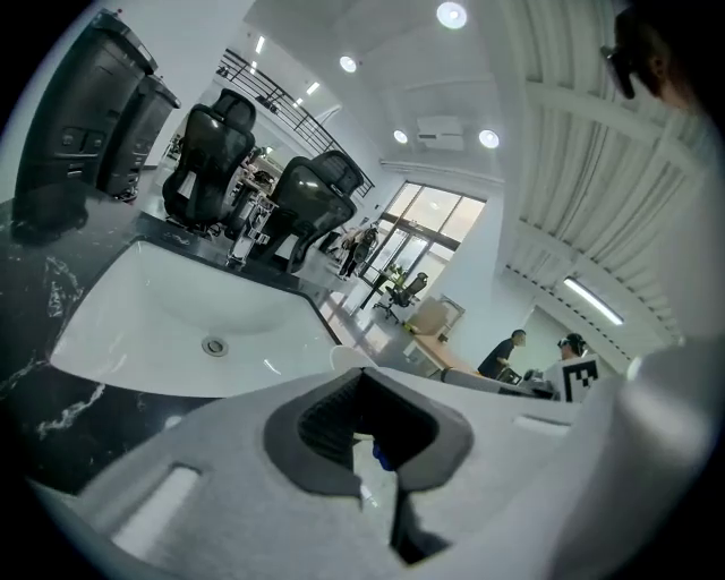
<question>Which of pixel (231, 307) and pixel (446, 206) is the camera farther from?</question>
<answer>pixel (446, 206)</answer>
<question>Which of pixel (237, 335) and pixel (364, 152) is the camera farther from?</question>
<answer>pixel (364, 152)</answer>
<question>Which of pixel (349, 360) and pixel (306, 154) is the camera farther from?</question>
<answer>pixel (306, 154)</answer>
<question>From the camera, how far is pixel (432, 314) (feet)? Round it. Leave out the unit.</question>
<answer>13</answer>
